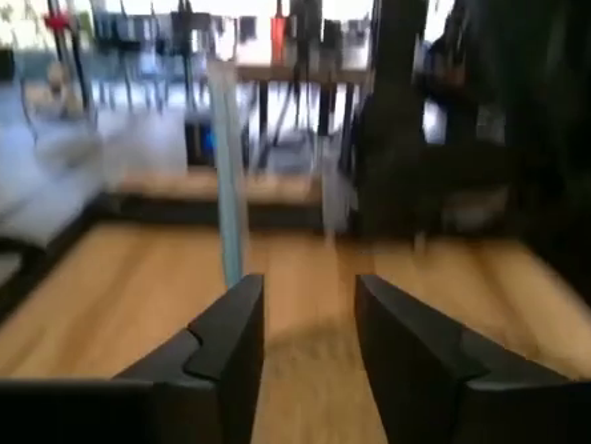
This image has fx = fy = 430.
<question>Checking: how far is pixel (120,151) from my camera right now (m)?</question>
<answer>About 3.39 m</answer>
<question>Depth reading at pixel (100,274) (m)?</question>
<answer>About 0.46 m</answer>
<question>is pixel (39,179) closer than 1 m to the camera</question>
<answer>No</answer>
